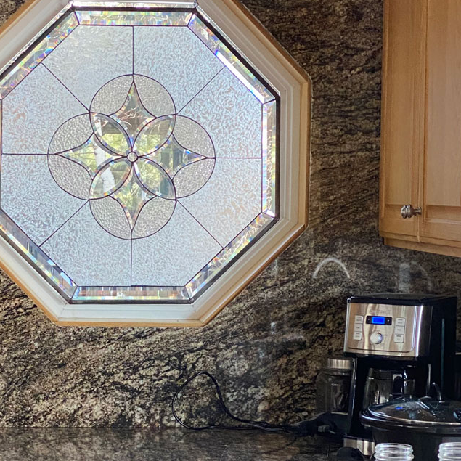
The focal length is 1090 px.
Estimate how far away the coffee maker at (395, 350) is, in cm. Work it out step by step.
Endpoints: (369, 294), (368, 443)
True size ≈ 36.7 cm
Apparent size = √((369 - 368)² + (443 - 294)²) = 149 px
Depth = focal length × true size / apparent size = 1090 × 36.7 / 149 = 268.5 cm
